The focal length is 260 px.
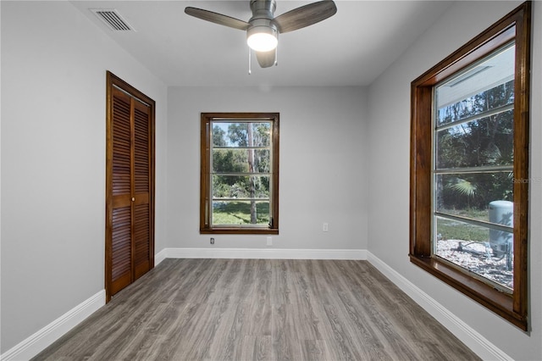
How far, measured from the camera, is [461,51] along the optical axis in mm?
1983

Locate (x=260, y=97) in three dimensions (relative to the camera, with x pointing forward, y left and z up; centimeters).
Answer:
(394, 16, 126)

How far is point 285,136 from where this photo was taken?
3.95 m

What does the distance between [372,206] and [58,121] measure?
367 cm

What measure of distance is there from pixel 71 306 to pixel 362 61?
12.4 ft

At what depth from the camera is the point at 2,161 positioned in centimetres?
157

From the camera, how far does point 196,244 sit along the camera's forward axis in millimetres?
3967

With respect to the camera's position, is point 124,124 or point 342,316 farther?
point 124,124

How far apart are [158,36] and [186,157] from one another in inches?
70.8

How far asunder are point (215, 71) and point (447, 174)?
2904mm

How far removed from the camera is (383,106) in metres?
3.39

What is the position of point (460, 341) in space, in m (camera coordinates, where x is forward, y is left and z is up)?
(1.93, -1.42, -1.21)

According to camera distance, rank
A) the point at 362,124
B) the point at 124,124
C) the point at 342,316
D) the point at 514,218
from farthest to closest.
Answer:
the point at 362,124 → the point at 124,124 → the point at 342,316 → the point at 514,218

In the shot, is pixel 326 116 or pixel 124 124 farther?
pixel 326 116

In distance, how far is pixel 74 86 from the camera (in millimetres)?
2133

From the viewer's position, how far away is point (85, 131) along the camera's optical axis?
2266mm

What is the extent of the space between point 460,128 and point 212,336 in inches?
105

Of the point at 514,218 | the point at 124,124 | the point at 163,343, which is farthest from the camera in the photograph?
the point at 124,124

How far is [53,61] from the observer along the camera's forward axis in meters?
1.94

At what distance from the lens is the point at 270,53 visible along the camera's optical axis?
2279 mm

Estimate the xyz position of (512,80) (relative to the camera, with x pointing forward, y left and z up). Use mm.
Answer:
(1700, -1597, 663)

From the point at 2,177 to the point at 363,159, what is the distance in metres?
3.87

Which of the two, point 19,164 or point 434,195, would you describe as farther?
point 434,195
